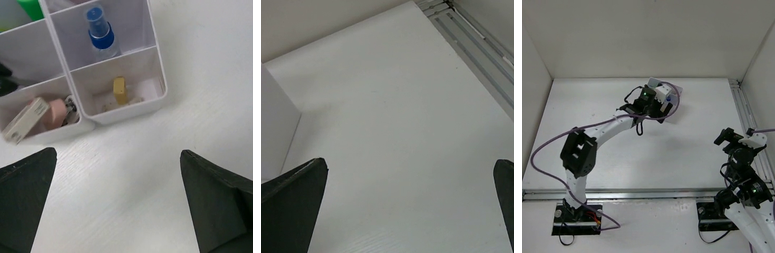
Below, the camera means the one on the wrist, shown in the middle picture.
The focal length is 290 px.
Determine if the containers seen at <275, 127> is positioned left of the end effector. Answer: Yes.
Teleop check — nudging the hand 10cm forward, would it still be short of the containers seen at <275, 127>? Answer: Yes.
